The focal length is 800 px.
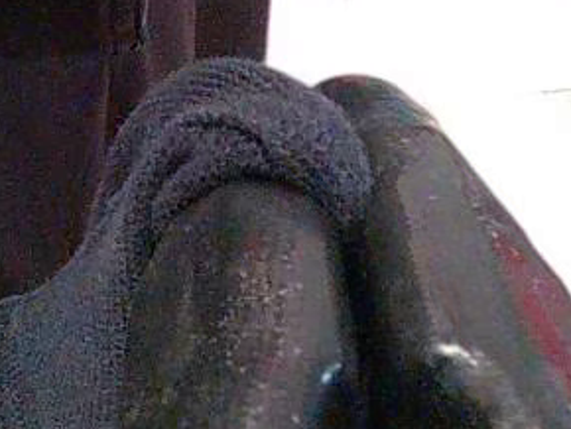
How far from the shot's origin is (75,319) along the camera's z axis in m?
0.09

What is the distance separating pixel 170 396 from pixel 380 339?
0.02 m

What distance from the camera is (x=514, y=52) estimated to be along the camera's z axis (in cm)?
95.0

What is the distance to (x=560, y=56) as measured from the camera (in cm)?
95.7

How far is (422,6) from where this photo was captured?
960 millimetres

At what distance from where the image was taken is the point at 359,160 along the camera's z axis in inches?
2.89

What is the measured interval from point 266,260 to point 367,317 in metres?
0.01

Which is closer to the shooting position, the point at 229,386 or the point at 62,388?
the point at 229,386

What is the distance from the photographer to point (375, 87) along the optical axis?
0.09 m

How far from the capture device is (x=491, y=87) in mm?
925

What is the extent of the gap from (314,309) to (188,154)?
2.0 cm

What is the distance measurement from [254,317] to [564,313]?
0.03m

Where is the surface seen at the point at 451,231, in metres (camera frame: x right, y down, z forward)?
(0.014, 0.001, 0.069)

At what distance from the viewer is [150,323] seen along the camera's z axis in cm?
6.2

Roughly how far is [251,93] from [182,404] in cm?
3.0

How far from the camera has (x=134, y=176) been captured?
7.7cm

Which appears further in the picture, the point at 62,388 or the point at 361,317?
the point at 62,388

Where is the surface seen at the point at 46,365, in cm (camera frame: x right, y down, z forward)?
(-2.9, 1.8, 9.6)

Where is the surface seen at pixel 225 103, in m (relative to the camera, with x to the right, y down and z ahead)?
(-0.006, -0.010, 0.073)
